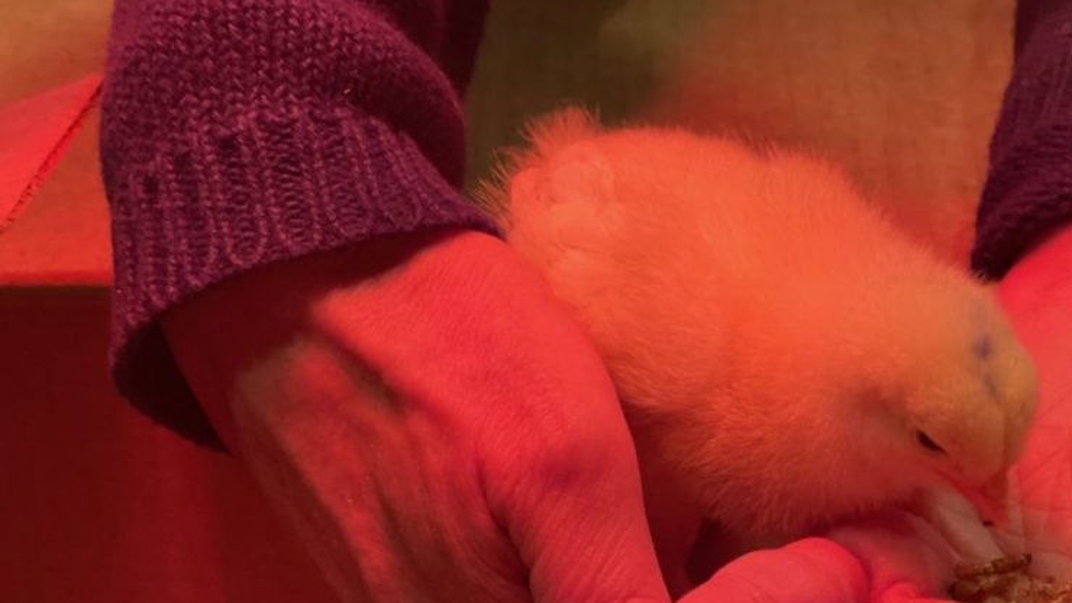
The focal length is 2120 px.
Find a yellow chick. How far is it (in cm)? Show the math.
Position in the image: (764, 328)
Edges: (512, 158), (1003, 484)
Apparent span = √((1003 − 512)² + (484 − 158)²) = 589 px
True span ≈ 10.5 cm
Distance = focal length × true span ÷ apparent span = 2120 × 10.5 ÷ 589 = 37.8 cm
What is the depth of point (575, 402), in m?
0.346
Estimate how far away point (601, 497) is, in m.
0.342
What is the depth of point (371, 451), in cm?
36.2
